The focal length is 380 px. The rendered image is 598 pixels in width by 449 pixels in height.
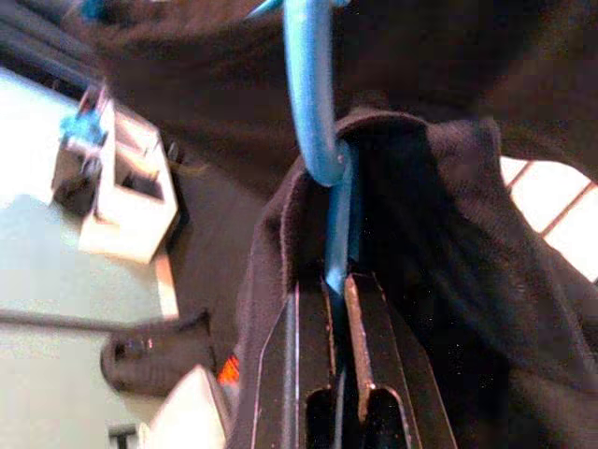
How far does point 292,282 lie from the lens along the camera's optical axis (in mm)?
91

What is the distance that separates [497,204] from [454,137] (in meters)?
0.018

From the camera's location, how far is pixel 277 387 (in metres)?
0.067

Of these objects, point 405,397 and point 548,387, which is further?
point 548,387

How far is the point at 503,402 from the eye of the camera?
0.332ft

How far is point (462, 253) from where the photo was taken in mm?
98

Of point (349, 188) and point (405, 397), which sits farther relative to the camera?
point (349, 188)

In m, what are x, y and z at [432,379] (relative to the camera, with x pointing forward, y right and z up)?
(0.068, 0.024, -0.029)

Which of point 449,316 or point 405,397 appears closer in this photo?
point 405,397

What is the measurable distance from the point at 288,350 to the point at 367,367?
0.015 metres

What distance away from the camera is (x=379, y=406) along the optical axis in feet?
0.212

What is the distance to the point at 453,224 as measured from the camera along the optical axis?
0.095 meters

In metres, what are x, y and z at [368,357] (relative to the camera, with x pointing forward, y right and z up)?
(0.069, 0.013, -0.025)

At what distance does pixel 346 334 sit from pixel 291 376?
0.021m

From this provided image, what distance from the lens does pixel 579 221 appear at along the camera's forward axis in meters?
0.758

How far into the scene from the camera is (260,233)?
11.0 centimetres

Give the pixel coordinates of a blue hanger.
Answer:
(314, 104)
